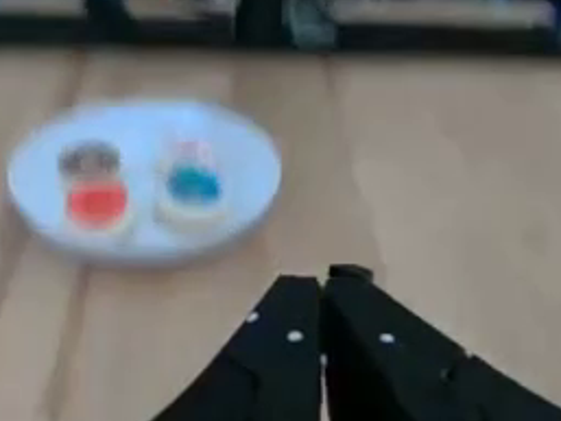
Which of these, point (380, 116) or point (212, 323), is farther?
point (380, 116)

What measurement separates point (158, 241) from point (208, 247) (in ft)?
0.106

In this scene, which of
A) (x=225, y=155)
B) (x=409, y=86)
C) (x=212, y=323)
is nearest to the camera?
(x=212, y=323)

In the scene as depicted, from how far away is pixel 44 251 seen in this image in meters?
0.455

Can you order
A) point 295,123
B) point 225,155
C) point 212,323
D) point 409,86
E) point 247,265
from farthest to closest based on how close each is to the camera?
point 409,86
point 295,123
point 225,155
point 247,265
point 212,323

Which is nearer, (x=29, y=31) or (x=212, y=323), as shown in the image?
(x=212, y=323)

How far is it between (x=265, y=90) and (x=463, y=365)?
604 mm

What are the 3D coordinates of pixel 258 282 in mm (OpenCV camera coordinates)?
(-14, 45, 446)

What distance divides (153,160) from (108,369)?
18.6cm

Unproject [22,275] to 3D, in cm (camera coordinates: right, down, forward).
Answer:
(-16.1, 4.1, 43.6)

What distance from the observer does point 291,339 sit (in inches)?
3.15

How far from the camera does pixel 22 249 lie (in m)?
0.455

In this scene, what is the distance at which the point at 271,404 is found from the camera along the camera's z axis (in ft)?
0.213

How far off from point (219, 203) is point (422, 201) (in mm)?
156

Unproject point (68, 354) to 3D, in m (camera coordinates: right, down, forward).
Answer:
(-0.116, 0.079, 0.387)

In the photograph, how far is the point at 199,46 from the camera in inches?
29.05

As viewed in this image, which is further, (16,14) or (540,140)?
(16,14)

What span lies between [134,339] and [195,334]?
0.113ft

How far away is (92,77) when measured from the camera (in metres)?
0.666

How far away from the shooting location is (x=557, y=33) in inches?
30.74

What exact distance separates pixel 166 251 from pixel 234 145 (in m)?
0.126

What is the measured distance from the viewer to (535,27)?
0.789m

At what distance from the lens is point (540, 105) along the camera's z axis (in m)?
0.672
